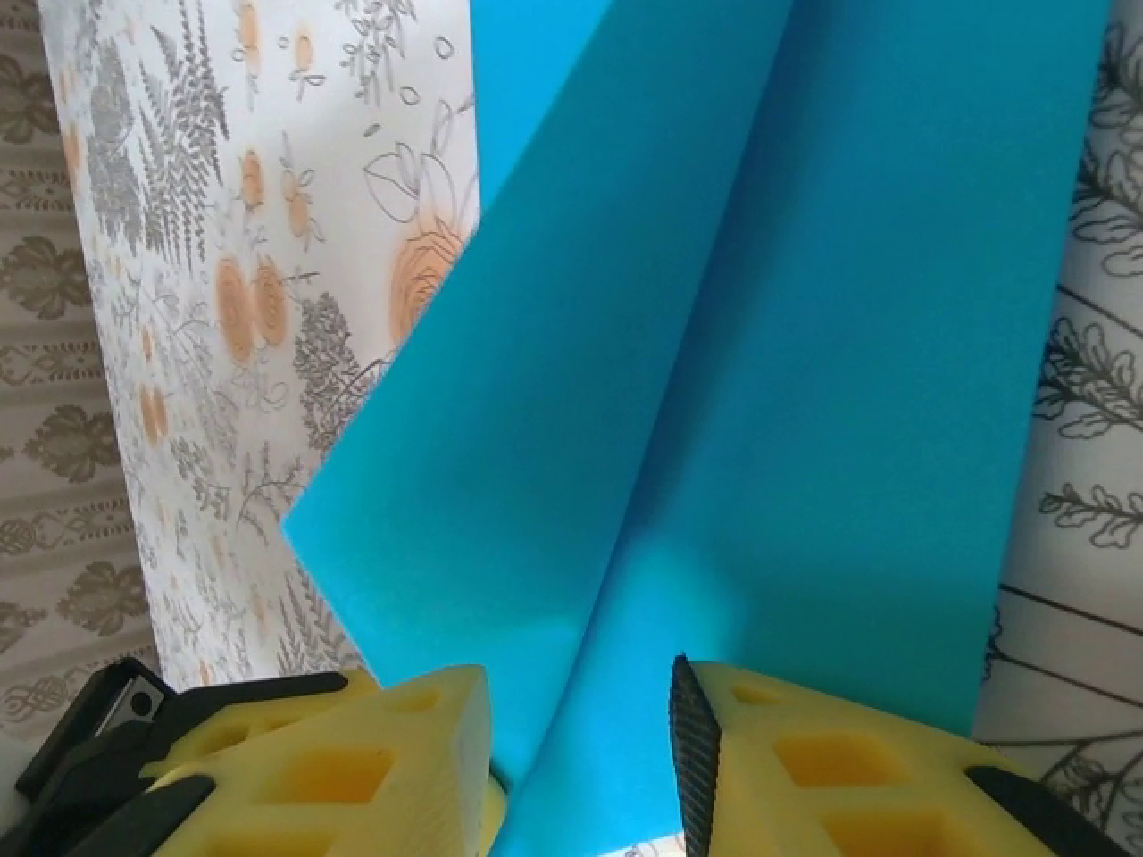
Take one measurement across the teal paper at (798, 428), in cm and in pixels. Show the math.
Actual size ~ 6.6 cm
Edges: (402, 353), (1016, 470)
Apparent size = sqrt((1016 - 402)**2 + (470 - 353)**2) = 625 px
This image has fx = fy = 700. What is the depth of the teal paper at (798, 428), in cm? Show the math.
Depth = focal length * actual size / apparent size = 700 * 6.6 / 625 = 7.4 cm
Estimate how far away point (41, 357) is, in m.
0.576
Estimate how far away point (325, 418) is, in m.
0.210
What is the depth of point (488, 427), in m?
0.085
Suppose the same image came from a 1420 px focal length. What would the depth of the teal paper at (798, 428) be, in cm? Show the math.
Depth = focal length * actual size / apparent size = 1420 * 6.6 / 625 = 15.0 cm
